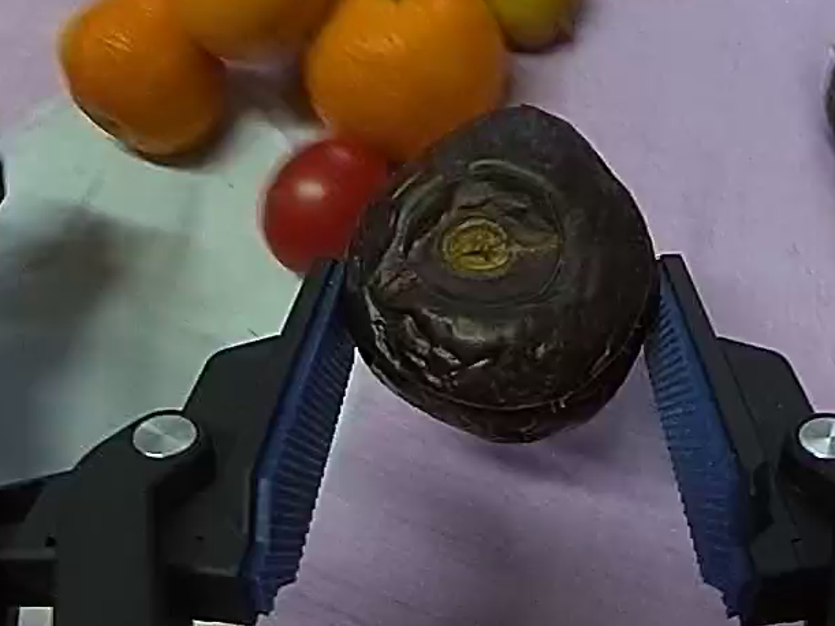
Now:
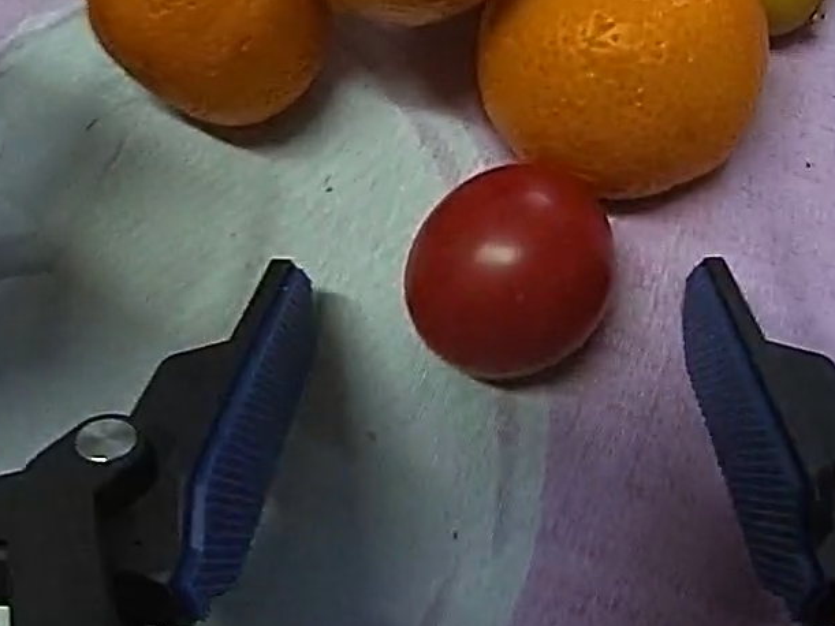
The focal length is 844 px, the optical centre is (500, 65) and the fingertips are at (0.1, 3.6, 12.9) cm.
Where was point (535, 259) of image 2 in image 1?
[335, 192]
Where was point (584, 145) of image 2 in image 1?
[364, 117]
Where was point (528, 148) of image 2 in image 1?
[338, 130]
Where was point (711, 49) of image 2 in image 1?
[440, 46]
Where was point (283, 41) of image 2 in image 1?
[189, 87]
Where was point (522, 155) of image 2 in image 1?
[334, 133]
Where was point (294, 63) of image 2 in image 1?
[199, 102]
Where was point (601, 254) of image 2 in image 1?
[385, 189]
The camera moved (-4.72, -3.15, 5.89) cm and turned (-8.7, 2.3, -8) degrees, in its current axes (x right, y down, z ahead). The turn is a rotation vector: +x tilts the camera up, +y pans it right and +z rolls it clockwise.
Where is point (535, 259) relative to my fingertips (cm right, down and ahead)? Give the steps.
Same point in image 1: (335, 192)
Lens distortion: small
Corrected for the turn = (335, 192) rotated by (8.7, -2.3, 8) degrees = (294, 37)
Shift in x = 294 − 535 = -241 px
Pixels from centre = 294 − 500 = -206 px
Depth = (focal length × move right − pixels from centre × move ahead) ÷ shift = (844 × (-4.72) − (-206) × 5.89) ÷ (-241) = (-3983.68 − (-1213.34)) ÷ (-241) = -2770.34 ÷ (-241) = 11.5 cm
Right of the camera = (x − centre x) × depth ÷ focal length = (535 − 500) × 11.5 ÷ 844 = 0.5 cm
Down from the camera = (y − centre y) × depth ÷ focal length = (259 − 65) × 11.5 ÷ 844 = 2.6 cm
From the fingertips = (right, down, depth) − fingertips = (0.5, 2.6, 11.5) − (0.1, 3.6, 12.9) = (0.4, -1.0, -1.4) cm
Would the fingertips close on that exact spot? maybe
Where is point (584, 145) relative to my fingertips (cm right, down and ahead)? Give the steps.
Same point in image 1: (364, 117)
Lens distortion: small
Corrected for the turn = (364, 117) rotated by (8.7, -2.3, 8) degrees = (331, -33)
Shift in x = 331 − 584 = -253 px
Pixels from centre = 331 − 500 = -169 px
Depth = (focal length × move right − pixels from centre × move ahead) ÷ shift = (844 × (-4.72) − (-169) × 5.89) ÷ (-253) = (-3983.68 − (-995.41)) ÷ (-253) = -2988.27 ÷ (-253) = 11.8 cm
Right of the camera = (x − centre x) × depth ÷ focal length = (584 − 500) × 11.8 ÷ 844 = 1.2 cm
Down from the camera = (y − centre y) × depth ÷ focal length = (145 − 65) × 11.8 ÷ 844 = 1.1 cm
From the fingertips = (right, down, depth) − fingertips = (1.2, 1.1, 11.8) − (0.1, 3.6, 12.9) = (1.1, -2.5, -1.1) cm
Would the fingertips close on that exact spot? no
